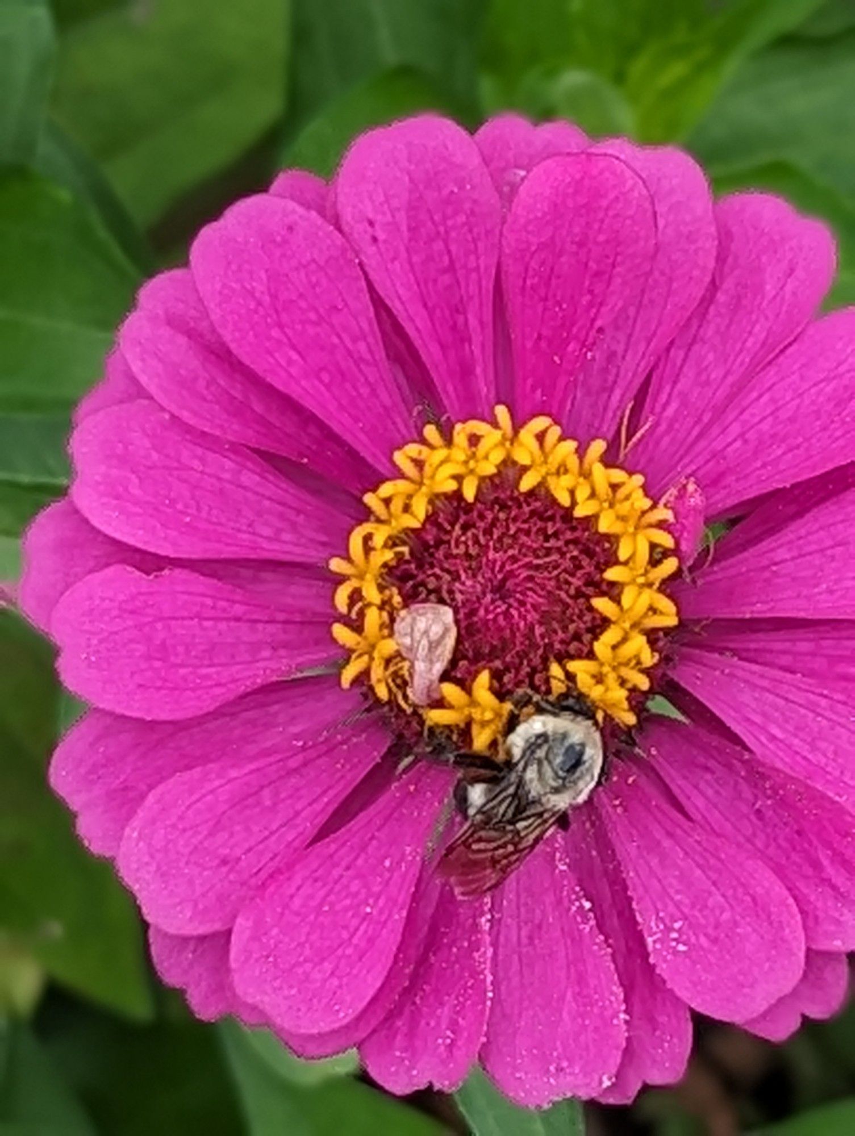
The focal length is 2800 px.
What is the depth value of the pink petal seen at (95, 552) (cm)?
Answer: 20.3 cm
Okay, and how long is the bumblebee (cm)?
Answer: 1.6 cm
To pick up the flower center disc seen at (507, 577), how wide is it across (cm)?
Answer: 2.5 cm
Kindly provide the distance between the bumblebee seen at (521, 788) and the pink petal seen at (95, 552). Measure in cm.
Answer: 3.6 cm
